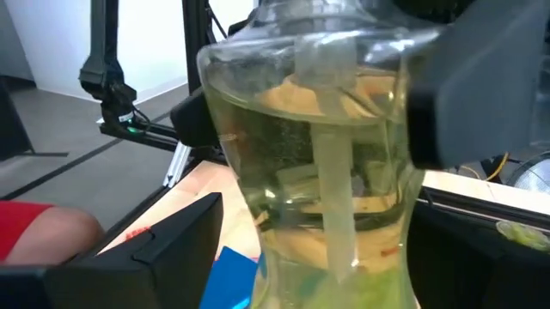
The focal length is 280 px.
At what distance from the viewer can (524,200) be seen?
55.6 cm

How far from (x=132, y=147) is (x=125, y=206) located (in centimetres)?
69.0

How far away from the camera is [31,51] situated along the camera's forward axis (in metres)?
2.769

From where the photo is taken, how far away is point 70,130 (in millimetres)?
2268

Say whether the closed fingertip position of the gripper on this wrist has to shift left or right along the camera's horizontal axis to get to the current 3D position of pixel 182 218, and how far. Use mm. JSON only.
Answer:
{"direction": "left", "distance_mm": 39}

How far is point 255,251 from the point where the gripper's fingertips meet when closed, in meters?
0.325

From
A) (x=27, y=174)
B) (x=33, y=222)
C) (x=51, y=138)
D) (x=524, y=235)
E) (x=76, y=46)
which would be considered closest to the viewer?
(x=524, y=235)

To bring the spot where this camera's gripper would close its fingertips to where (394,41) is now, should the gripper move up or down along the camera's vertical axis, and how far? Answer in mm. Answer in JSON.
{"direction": "up", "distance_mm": 40}

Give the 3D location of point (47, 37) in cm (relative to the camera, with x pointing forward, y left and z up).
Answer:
(263.7, 223.1, 112.6)

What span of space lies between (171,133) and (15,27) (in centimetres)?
330.5

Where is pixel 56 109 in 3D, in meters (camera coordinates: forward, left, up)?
(2.604, 2.123, 0.431)

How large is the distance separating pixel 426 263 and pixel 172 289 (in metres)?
0.069

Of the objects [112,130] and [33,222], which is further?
[112,130]

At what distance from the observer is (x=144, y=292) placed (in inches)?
2.19

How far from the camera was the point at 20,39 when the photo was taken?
2.739 meters

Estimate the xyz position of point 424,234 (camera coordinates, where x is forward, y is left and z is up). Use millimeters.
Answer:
(80, -42, -23)

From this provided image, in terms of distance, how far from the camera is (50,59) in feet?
9.070

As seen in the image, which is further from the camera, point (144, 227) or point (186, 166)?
point (186, 166)

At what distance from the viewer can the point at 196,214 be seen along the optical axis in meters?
0.084

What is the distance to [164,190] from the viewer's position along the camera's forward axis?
19.99 inches

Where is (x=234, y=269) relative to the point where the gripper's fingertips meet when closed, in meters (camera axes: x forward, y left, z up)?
(0.226, 0.067, -0.119)

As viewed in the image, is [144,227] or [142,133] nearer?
[144,227]

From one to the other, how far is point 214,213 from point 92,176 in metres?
2.053

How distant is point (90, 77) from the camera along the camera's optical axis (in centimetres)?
58.0

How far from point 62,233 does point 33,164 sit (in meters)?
1.924

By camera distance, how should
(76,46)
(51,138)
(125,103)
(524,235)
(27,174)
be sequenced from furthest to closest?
(76,46) > (51,138) > (27,174) > (125,103) > (524,235)

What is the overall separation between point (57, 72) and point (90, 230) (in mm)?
3254
